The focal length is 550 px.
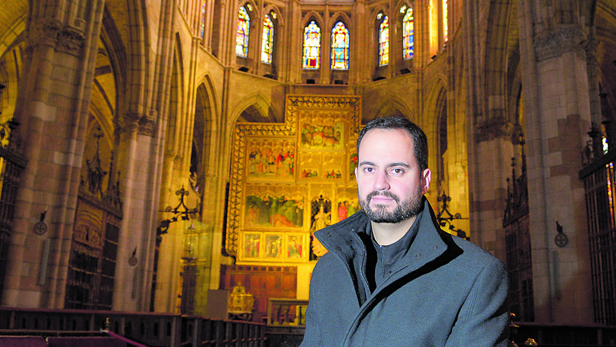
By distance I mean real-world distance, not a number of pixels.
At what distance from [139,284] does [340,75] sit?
15.7m

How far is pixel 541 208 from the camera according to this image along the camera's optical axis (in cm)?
989

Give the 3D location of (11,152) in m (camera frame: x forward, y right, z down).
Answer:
(9.32, -4.99, -0.35)

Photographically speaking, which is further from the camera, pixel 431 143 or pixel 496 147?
pixel 431 143

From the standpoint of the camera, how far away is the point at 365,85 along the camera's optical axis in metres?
26.0

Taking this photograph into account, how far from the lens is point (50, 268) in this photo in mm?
9961

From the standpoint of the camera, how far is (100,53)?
20.6m

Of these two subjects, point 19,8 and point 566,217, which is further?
point 19,8

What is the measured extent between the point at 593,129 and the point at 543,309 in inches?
126

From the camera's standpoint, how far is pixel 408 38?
83.6 feet

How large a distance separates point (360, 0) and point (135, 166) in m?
15.9

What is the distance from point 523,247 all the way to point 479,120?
4.23m

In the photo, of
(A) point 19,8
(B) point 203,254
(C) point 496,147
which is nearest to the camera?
(C) point 496,147

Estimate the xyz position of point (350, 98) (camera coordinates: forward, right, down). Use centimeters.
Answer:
(2303, 178, -310)

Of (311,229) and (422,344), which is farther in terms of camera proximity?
(311,229)

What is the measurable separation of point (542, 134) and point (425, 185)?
9321 millimetres

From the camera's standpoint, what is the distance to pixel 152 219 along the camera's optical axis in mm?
15617

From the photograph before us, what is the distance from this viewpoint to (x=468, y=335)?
57.4 inches

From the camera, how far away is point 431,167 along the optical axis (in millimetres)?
22859

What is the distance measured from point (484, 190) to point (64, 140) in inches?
404

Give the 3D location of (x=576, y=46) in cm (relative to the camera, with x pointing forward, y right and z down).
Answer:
(1022, 495, -234)

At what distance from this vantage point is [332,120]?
75.2 feet

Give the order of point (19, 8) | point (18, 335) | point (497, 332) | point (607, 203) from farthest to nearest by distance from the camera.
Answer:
point (19, 8)
point (607, 203)
point (18, 335)
point (497, 332)
